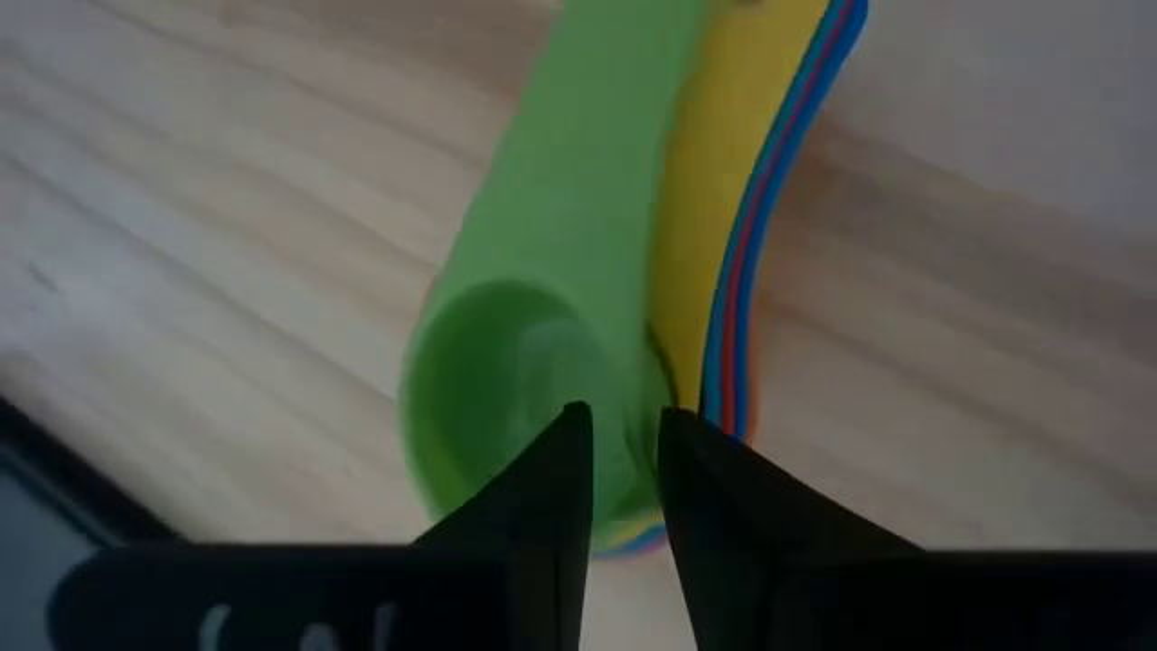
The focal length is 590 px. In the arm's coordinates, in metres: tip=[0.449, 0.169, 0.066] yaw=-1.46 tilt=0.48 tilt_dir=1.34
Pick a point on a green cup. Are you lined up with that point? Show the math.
Green cup: at (528, 344)
Spot straight below the gripper: (719, 357)
Offset right in the image ~ -0.026 m
Offset up in the image ~ 0.014 m
Image right, in the arm's axes = (cos(yaw), sin(yaw)) = (cos(-1.46), sin(-1.46)) = (0.111, -0.994)
Image up, in the arm's axes = (-sin(yaw), cos(yaw)) = (0.994, 0.111)
Move = offset right * image right + offset up * image up = -0.026 * (0.111, -0.994) + 0.014 * (0.994, 0.111) = (0.011, 0.027) m
New position = tip + move = (0.449, 0.169) + (0.011, 0.027) = (0.460, 0.196) m
Distance to move = sqrt(0.011**2 + 0.027**2) = 0.029 m
Lined up (within 0.02 m)? 0.029 >= 0.02, so no
